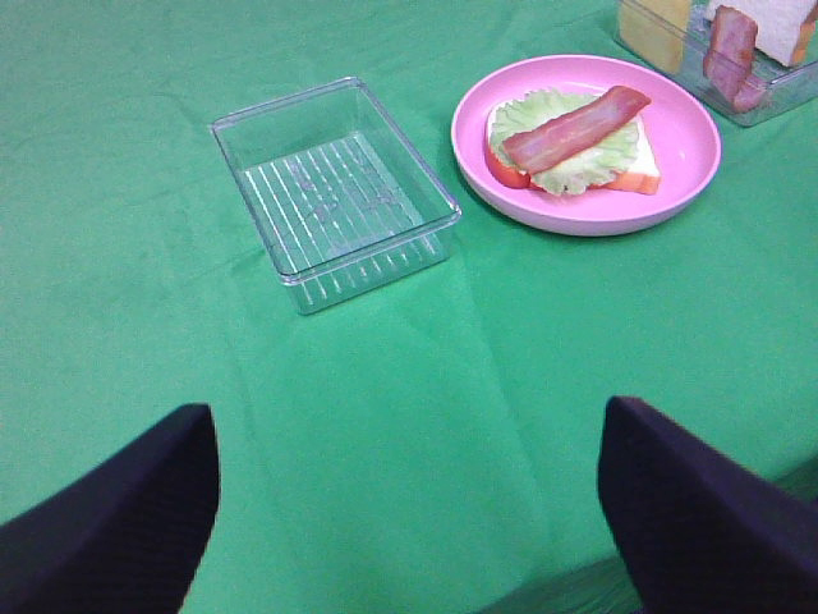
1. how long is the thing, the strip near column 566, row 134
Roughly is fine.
12 centimeters.
